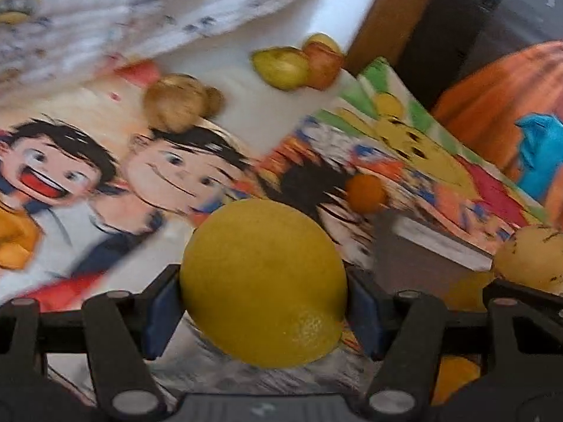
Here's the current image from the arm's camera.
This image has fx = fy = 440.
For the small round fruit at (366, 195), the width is 32mm.
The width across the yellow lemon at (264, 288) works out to 50mm.
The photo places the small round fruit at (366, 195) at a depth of 344mm.
